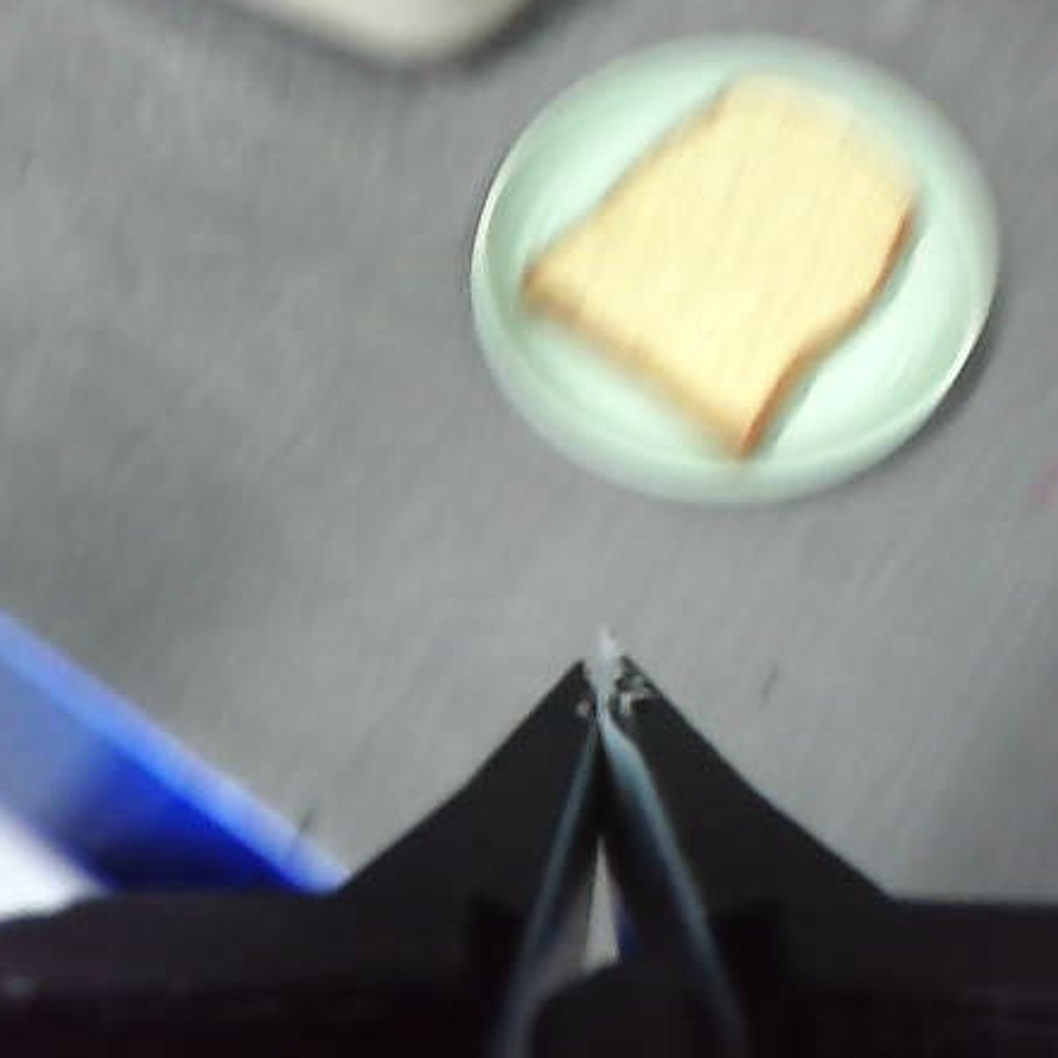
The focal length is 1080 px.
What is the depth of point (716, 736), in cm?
36.6
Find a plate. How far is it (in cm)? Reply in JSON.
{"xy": [882, 381], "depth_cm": 42.6}
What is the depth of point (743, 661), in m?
0.377
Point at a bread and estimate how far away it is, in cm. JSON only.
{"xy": [743, 245], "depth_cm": 43.1}
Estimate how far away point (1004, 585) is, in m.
0.389
